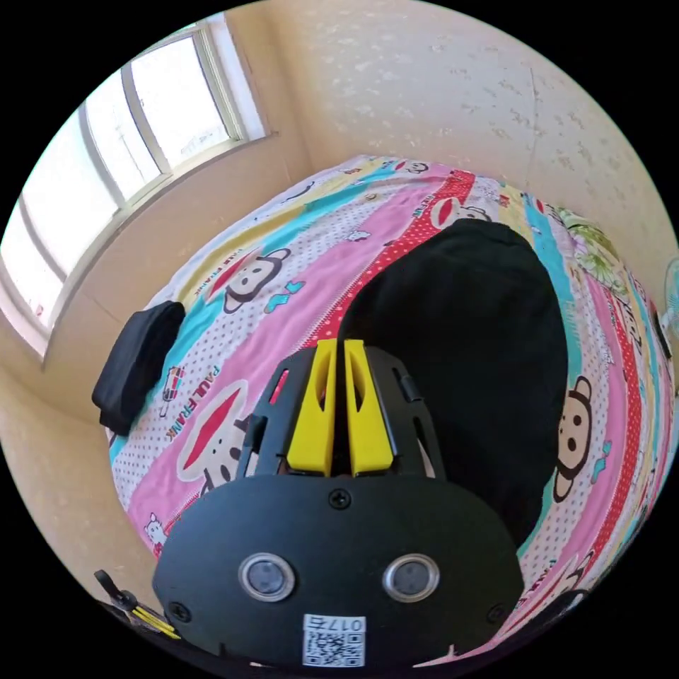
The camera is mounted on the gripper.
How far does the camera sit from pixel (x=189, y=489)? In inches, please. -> 7.0 inches
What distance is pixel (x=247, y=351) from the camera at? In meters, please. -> 0.270 meters
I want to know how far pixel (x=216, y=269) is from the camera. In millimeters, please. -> 388 millimeters
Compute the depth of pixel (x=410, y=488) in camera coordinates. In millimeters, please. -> 45 millimeters
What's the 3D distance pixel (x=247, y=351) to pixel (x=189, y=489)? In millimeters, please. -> 218 millimeters
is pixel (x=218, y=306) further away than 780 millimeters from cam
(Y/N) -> N
